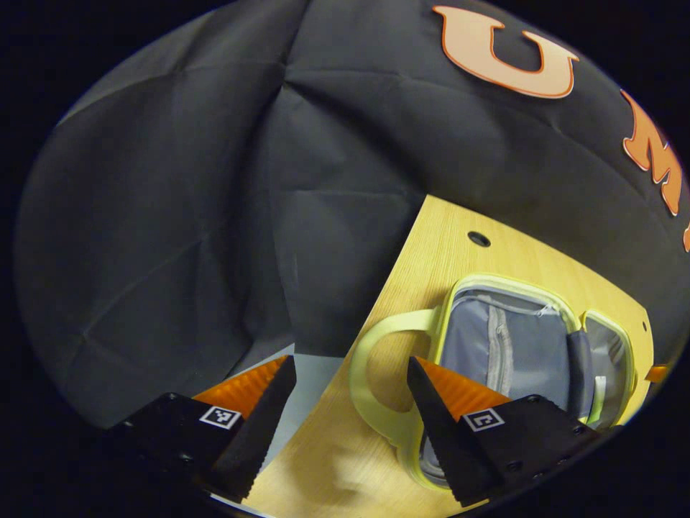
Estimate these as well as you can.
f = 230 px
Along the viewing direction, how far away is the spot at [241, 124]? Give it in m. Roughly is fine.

Depth: 0.40 m.

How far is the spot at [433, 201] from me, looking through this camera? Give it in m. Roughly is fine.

Estimated at 0.61 m.

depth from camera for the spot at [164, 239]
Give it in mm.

367 mm.

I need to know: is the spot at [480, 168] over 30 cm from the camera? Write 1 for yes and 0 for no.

1

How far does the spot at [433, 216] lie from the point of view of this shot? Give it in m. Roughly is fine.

Somewhere near 0.54 m.

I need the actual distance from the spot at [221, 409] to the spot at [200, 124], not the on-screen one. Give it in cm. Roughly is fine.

Estimated: 51 cm.

